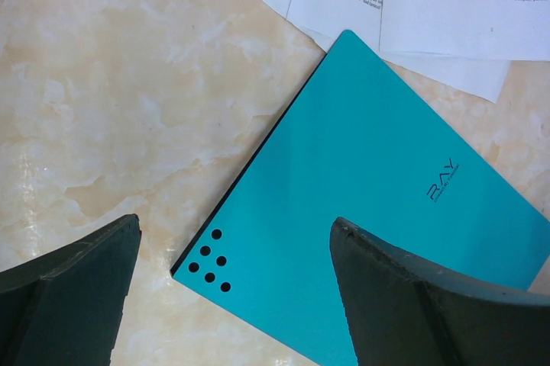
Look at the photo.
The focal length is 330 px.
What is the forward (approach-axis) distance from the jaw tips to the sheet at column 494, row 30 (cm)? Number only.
20.3
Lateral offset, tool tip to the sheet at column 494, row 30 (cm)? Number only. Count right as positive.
+22.8
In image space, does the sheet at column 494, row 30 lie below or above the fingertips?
above
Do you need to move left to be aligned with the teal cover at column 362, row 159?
no
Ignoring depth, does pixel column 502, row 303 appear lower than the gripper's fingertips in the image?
yes
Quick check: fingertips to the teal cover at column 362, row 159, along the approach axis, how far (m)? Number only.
0.109
